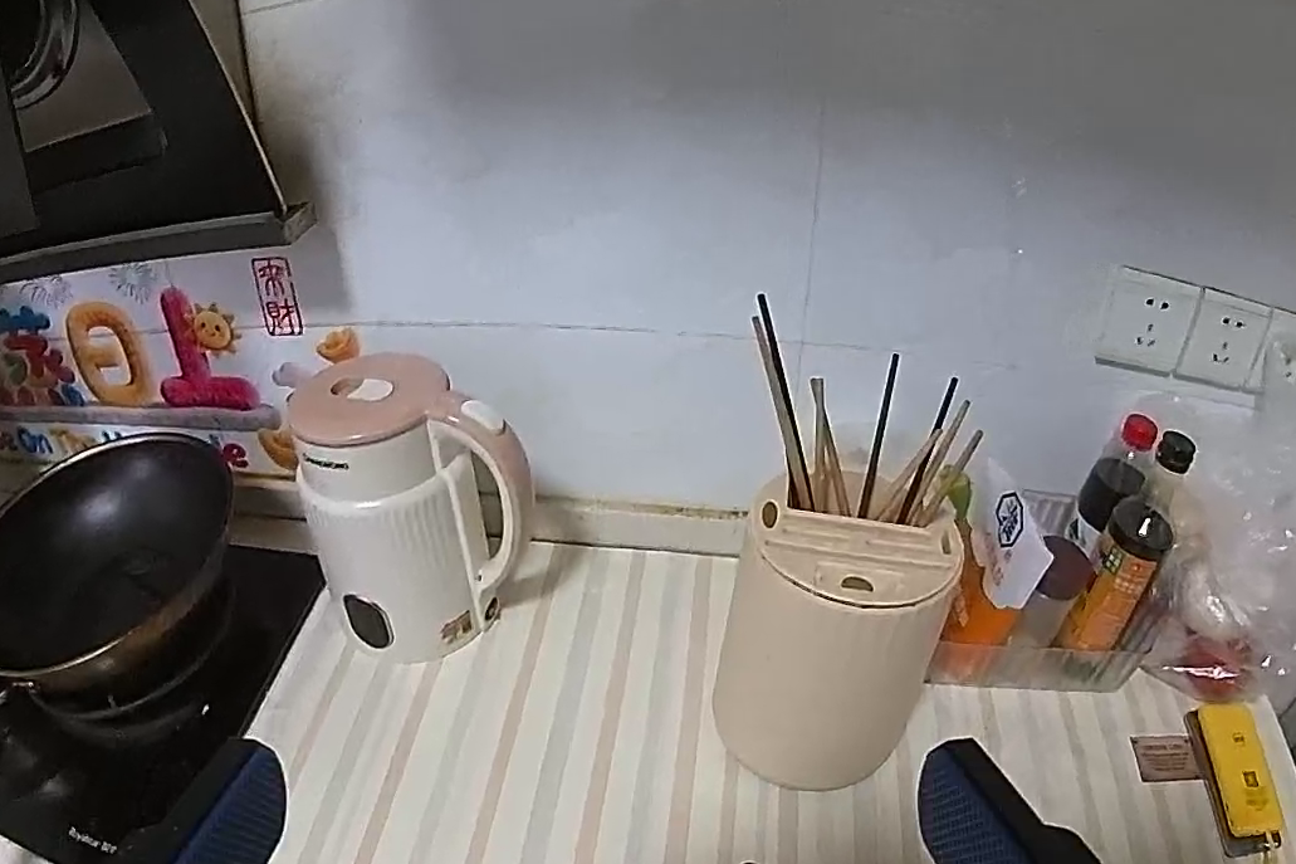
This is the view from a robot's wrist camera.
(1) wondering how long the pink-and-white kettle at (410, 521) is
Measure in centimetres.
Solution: 26.0 centimetres.
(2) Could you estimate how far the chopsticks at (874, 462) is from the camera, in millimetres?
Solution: 512 millimetres.
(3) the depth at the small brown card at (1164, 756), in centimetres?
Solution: 53.4 centimetres.
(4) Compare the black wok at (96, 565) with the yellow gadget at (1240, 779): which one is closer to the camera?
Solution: The yellow gadget.
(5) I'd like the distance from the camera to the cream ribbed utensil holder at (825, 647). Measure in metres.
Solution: 0.447 metres.
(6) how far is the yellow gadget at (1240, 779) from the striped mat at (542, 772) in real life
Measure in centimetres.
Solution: 61.8 centimetres.
